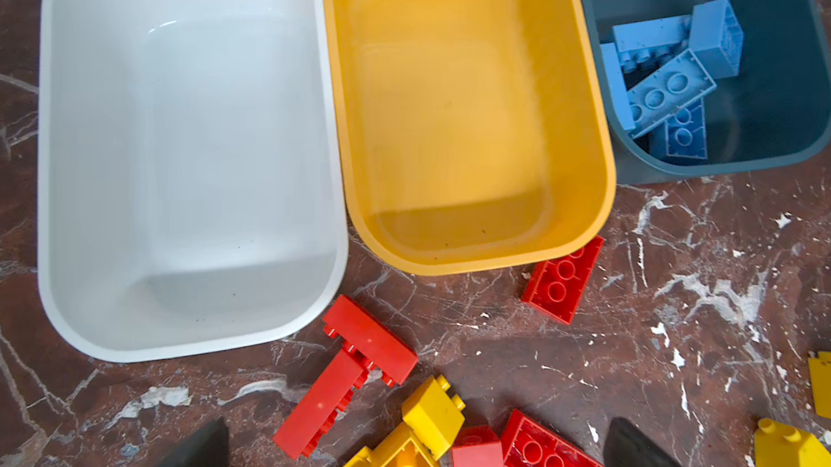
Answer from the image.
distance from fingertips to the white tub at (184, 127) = 281 millimetres
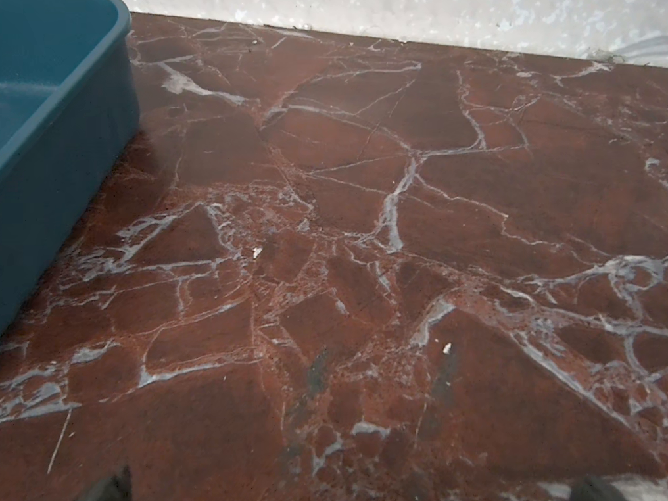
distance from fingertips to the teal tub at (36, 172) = 167 millimetres
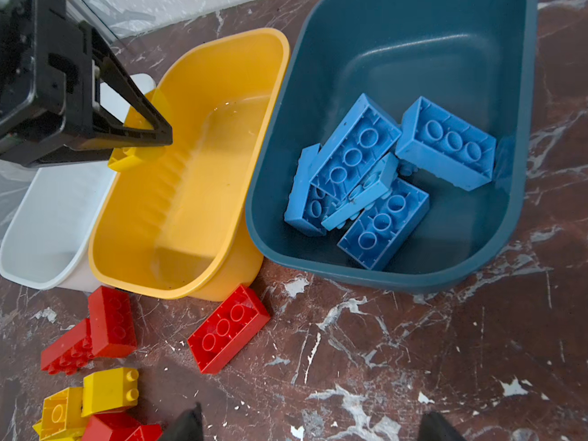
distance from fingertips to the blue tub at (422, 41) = 311 millimetres
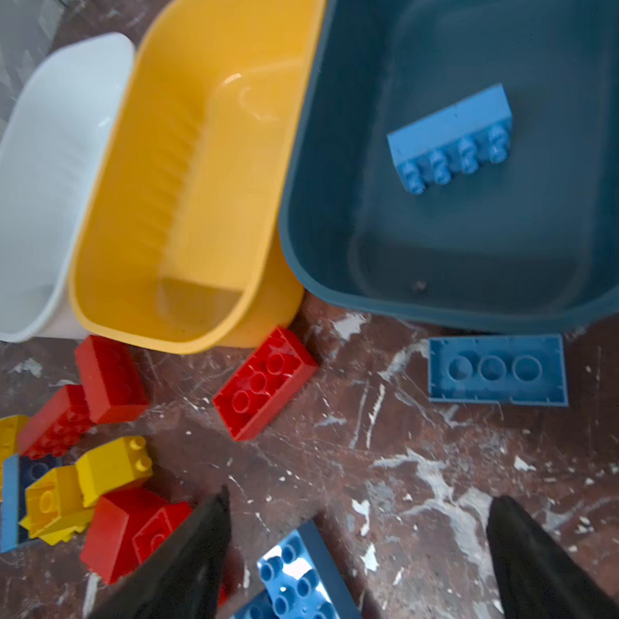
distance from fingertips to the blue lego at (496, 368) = 116 millimetres
